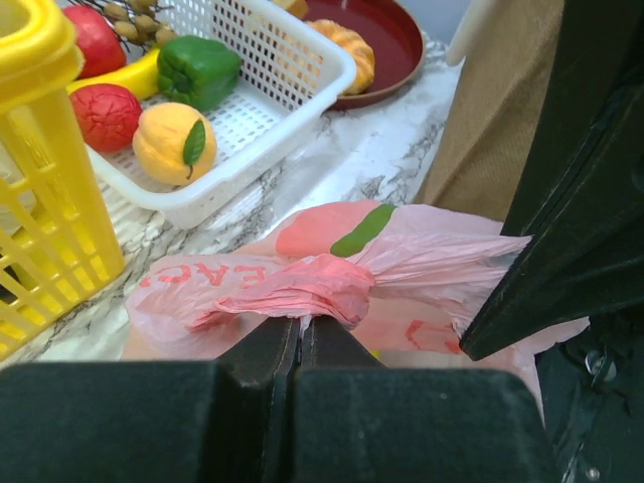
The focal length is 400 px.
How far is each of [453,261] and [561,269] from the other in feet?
0.10

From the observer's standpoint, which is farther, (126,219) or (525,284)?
(126,219)

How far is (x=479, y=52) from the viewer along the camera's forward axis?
1.104 feet

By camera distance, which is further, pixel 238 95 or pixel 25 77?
pixel 238 95

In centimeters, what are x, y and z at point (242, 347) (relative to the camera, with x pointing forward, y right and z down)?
(8.8, -1.9, 2.3)

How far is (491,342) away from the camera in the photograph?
130 millimetres

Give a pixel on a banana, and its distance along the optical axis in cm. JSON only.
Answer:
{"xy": [126, 75], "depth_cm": 42.8}

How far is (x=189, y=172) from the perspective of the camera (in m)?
0.37

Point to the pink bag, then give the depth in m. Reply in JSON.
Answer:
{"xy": [423, 264], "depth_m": 0.121}

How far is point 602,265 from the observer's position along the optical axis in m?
0.12

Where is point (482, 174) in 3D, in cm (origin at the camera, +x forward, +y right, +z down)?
(33.0, 13.3, -6.0)

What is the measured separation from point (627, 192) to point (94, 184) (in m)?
0.27

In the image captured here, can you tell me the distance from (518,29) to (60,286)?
14.96 inches

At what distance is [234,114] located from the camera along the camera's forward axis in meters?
0.47

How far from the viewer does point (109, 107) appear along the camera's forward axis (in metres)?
0.38

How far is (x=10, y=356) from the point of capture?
31.5 cm

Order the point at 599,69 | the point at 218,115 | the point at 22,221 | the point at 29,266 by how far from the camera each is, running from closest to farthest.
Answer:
the point at 599,69 < the point at 22,221 < the point at 29,266 < the point at 218,115

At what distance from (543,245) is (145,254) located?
354 mm

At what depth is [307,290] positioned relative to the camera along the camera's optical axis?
110 millimetres
